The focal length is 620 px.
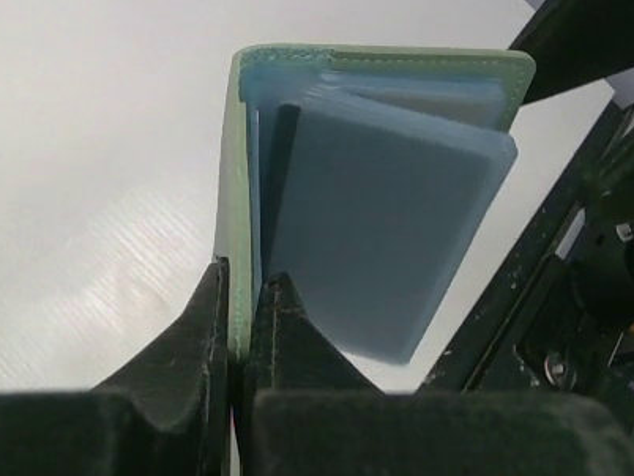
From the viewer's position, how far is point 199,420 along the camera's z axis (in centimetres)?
6.5

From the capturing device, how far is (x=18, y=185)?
1.204 feet

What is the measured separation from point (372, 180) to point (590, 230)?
0.479 meters

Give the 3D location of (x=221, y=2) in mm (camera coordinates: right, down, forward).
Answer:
(-78, -193, 494)

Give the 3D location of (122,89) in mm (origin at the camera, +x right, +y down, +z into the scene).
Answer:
(-137, -105, 423)

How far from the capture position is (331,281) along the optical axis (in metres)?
0.167

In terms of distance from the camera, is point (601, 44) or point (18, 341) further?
point (18, 341)

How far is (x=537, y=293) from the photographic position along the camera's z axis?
0.520 m

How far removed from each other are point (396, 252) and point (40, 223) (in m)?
0.277

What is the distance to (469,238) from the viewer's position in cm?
16.0

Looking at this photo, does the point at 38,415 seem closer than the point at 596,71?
Yes

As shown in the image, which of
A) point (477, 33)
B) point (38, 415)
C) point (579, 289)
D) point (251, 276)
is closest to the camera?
point (38, 415)

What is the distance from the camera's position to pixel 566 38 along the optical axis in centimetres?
16.7

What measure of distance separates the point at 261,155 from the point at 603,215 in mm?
79

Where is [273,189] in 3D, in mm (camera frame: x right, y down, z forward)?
(-11, -12, 153)

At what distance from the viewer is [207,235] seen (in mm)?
409

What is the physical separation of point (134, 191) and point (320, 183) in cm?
27.5

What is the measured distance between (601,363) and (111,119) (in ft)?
1.397

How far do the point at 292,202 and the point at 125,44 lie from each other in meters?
0.340

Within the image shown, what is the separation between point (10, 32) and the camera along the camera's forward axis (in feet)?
1.319

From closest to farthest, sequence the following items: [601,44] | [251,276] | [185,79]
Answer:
[251,276]
[601,44]
[185,79]

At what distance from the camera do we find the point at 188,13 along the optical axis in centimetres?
47.4

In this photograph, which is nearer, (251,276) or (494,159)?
(251,276)
